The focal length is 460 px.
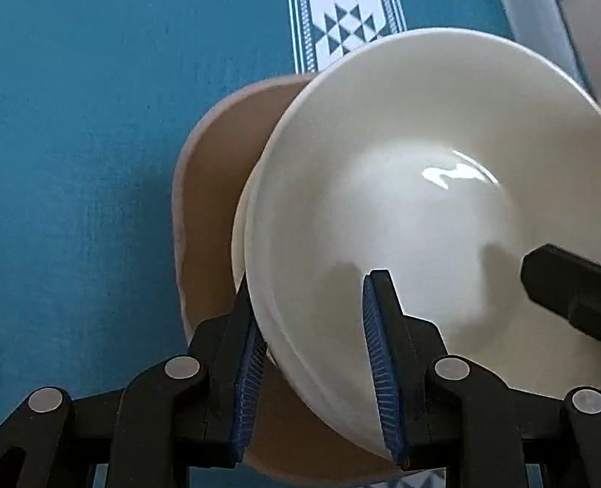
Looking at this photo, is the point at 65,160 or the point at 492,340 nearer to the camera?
the point at 492,340

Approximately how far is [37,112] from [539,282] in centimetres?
24.6

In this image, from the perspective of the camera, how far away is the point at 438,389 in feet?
0.247

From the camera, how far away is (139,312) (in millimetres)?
202

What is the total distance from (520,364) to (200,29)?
0.737 ft

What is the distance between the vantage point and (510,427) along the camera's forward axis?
0.209ft

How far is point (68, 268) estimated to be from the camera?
7.87 inches

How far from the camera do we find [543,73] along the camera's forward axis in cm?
12.4

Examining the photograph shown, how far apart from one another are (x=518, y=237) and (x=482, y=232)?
1.4 centimetres

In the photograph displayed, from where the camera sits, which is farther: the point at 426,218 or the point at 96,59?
the point at 96,59

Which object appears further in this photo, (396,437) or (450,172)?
(450,172)

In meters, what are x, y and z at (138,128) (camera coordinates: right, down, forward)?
(-0.083, -0.056, 0.216)

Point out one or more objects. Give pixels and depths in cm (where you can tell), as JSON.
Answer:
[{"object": "tan dish", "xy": [211, 203]}, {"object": "teal tablecloth", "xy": [58, 47], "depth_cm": 21.6}, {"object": "cream bowls", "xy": [448, 203], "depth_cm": 15.5}]

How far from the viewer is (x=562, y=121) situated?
0.430ft

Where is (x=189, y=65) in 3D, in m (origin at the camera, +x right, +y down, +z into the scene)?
(-0.060, -0.093, 0.224)

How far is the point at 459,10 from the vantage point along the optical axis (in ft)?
0.819

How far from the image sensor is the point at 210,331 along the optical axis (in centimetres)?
9.4

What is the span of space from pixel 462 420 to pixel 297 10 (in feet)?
0.777
